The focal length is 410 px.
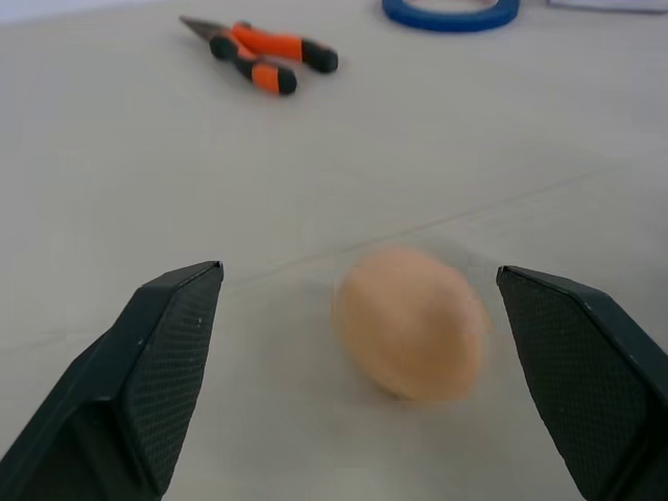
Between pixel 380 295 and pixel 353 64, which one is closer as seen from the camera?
pixel 380 295

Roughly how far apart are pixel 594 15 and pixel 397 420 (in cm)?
41.5

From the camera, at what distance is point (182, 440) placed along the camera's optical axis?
7.5cm

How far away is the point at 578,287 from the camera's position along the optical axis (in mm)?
79

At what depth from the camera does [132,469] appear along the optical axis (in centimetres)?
6.1

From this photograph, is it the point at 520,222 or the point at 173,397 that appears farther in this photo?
the point at 520,222

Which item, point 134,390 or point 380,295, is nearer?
point 134,390

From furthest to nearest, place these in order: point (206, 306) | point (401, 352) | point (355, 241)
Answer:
point (355, 241)
point (401, 352)
point (206, 306)

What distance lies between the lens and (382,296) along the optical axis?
5.66 inches

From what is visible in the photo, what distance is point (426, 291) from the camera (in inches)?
5.66

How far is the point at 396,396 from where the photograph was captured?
121 mm

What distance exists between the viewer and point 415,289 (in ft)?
0.476

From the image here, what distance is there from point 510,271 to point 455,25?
326 mm

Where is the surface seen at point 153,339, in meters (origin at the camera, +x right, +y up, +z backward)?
(-0.028, -0.014, -0.064)

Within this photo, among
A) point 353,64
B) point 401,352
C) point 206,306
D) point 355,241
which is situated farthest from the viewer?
point 353,64

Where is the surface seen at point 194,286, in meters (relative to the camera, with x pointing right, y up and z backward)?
(-0.028, -0.007, -0.083)

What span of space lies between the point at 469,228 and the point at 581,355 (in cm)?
11.6

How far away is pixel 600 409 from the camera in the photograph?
0.065 metres

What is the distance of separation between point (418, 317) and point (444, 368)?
1.9cm

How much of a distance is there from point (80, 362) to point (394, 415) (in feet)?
0.276

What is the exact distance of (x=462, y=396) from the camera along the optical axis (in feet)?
0.378

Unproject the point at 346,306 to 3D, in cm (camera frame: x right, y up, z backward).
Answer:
(0.4, -1.9, -14.5)
